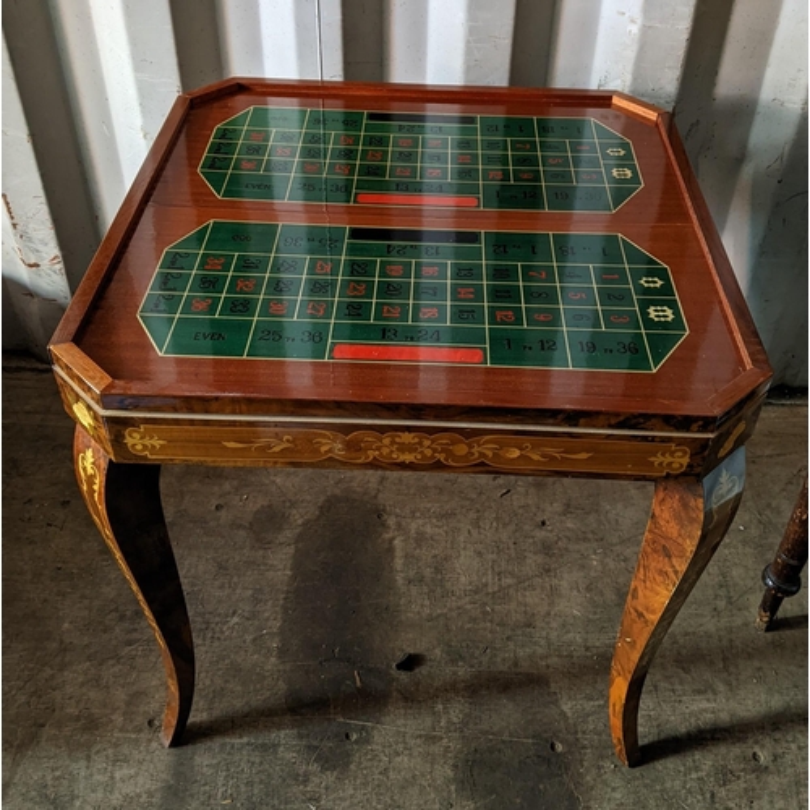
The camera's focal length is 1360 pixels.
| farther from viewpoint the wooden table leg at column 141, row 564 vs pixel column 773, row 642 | pixel column 773, row 642 |
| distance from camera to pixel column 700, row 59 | 2.17 meters |
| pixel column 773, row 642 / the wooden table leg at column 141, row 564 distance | 1.03 meters |
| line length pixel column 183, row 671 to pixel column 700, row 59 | 1.23 meters |
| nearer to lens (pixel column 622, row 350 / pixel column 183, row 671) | pixel column 622, row 350 |
